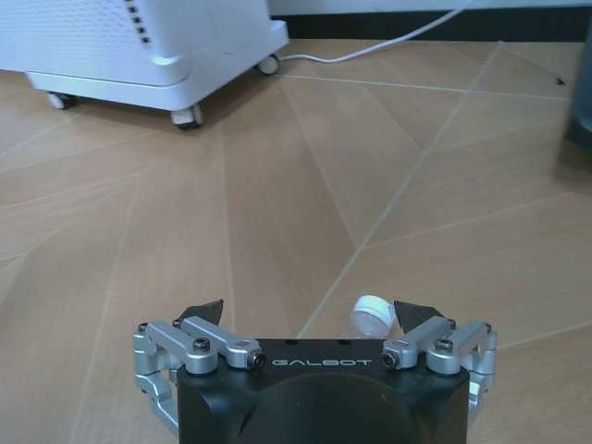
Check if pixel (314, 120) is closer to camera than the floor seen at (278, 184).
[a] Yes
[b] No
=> b
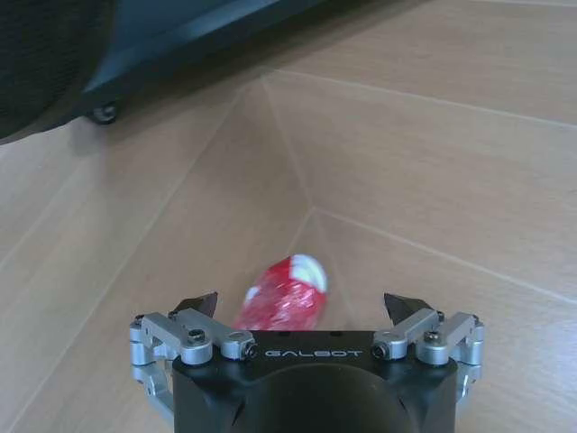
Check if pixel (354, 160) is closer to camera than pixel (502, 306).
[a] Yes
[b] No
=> b
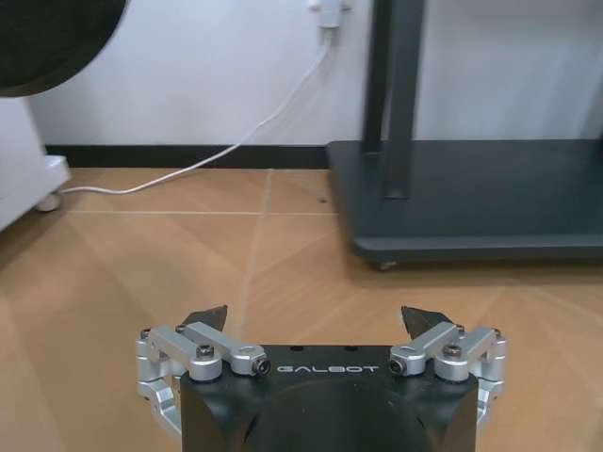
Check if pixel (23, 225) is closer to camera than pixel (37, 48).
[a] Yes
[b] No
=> b
